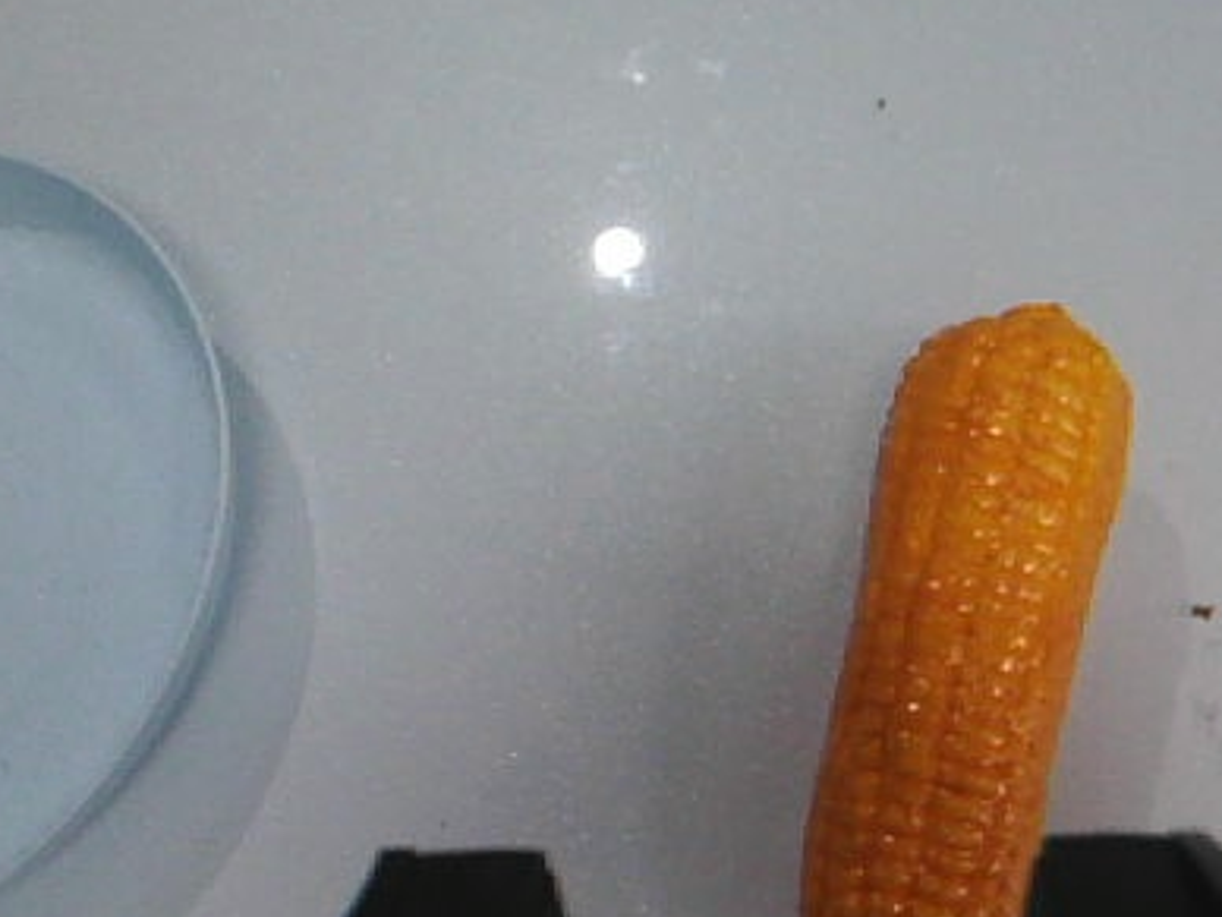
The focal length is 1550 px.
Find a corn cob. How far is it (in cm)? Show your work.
Location: (1009, 423)
Endpoints: (843, 668), (1062, 712)
Size in the image = √((1062 − 843)² + (712 − 668)²) = 223 px
True size ≈ 3.7 cm
Distance = focal length × true size ÷ size in the image = 1550 × 3.7 ÷ 223 = 25.7 cm
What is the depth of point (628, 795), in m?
0.304
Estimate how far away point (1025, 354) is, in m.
0.272
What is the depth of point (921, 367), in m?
0.281
